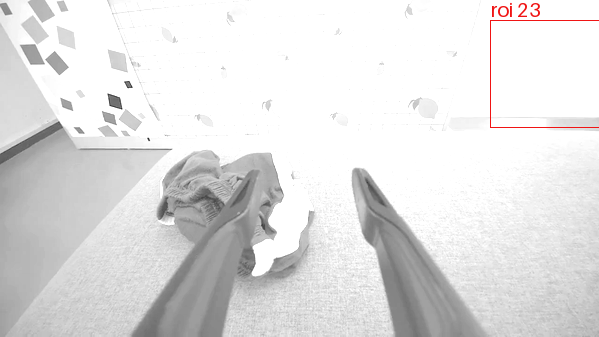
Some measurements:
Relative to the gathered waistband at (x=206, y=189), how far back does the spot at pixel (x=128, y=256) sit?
The spot at pixel (x=128, y=256) sits 4.0 cm further back.
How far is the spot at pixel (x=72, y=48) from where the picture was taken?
87.0 cm, roughly.
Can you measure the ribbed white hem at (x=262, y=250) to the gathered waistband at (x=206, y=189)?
Looks like 8.5 cm.
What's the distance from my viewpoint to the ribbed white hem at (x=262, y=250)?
Somewhere near 18.7 cm.
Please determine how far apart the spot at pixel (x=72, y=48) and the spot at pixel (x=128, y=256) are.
Somewhere around 107.2 cm.
